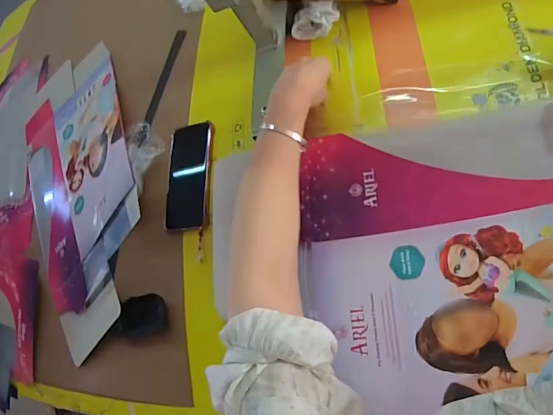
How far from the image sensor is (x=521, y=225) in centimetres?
36.4

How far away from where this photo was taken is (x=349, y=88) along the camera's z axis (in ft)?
1.824

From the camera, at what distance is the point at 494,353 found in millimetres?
347

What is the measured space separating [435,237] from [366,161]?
11.3cm

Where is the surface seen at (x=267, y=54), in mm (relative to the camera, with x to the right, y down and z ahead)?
(-21, -209, 563)

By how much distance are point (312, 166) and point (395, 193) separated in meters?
0.102

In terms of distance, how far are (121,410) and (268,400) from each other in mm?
440

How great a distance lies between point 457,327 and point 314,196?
0.206 metres

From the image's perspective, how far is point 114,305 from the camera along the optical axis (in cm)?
58.4

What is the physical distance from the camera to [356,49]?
572mm

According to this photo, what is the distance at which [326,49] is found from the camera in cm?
59.7

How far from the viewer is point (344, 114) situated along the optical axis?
0.542 meters

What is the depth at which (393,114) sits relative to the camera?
51.9 cm

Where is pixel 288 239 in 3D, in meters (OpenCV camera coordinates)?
(0.010, 0.027, 0.370)

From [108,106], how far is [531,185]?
72.2cm

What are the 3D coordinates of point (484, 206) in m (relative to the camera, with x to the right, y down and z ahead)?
(0.208, 0.002, 0.386)

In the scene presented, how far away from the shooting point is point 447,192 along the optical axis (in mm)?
405
